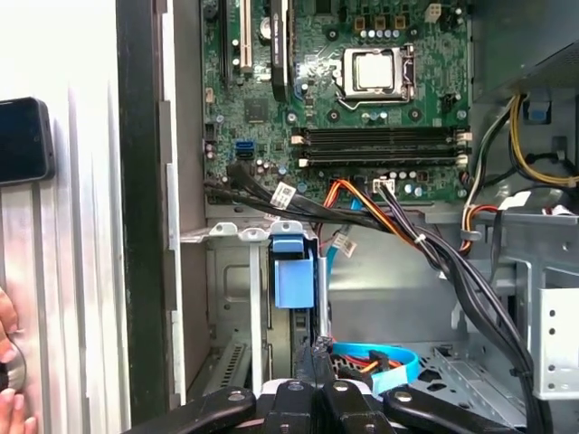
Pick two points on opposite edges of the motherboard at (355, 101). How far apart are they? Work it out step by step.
Physical span ≈ 24.2 cm
Endpoints: (204, 101), (468, 101)
Span in the image = 468 - 204 = 264 px
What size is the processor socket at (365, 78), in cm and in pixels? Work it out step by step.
Physical span ≈ 7.2 cm
Endpoints: (335, 80), (413, 75)
Span in the image = √((413 - 335)² + (80 - 75)²) = 78 px
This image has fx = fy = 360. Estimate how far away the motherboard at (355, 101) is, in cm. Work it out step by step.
Depth = focal length · physical span / span in the image = 360 · 24.2 / 264 = 33.0 cm
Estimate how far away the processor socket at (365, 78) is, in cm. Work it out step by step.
Depth = focal length · physical span / span in the image = 360 · 7.2 / 78 = 33.2 cm
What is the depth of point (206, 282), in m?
0.35
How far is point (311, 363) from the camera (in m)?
0.15
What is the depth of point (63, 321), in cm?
35.9
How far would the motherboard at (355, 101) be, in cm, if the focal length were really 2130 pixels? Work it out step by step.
Depth = focal length · physical span / span in the image = 2130 · 24.2 / 264 = 195.2 cm
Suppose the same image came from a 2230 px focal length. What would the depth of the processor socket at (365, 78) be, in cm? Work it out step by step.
Depth = focal length · physical span / span in the image = 2230 · 7.2 / 78 = 205.8 cm
